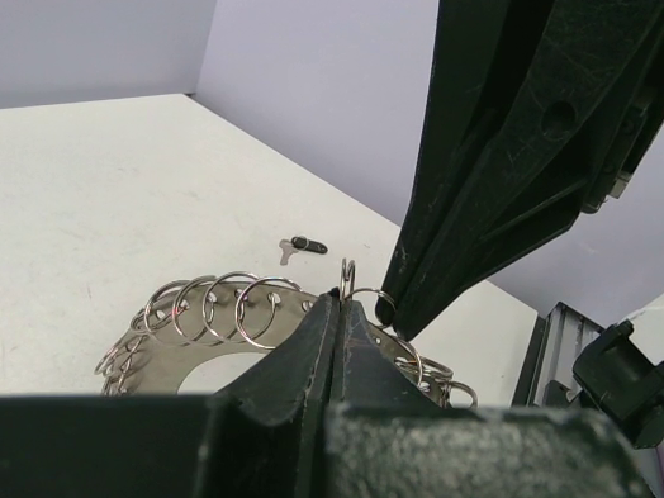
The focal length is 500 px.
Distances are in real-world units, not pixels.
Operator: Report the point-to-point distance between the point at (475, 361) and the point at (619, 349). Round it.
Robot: 7 in
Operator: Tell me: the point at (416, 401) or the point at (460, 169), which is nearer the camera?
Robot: the point at (416, 401)
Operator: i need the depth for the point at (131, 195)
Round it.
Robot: 23 in
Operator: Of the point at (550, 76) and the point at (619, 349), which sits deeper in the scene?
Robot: the point at (619, 349)
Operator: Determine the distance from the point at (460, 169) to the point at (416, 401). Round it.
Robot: 3 in
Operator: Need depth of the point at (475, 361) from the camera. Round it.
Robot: 22 in
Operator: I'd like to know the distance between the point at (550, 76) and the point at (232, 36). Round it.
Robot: 33 in
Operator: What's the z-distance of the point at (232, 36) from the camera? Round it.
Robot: 34 in
